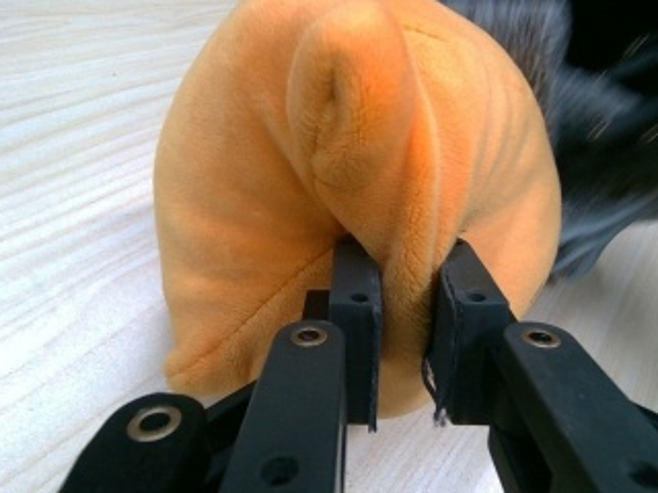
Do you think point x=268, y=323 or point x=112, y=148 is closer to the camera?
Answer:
It's point x=268, y=323.
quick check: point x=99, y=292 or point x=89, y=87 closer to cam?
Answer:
Point x=99, y=292.
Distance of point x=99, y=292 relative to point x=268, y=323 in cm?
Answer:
It's about 9.0 cm.
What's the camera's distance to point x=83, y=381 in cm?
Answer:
14.6 cm, roughly.
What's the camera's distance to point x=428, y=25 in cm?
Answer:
8.4 cm from the camera.
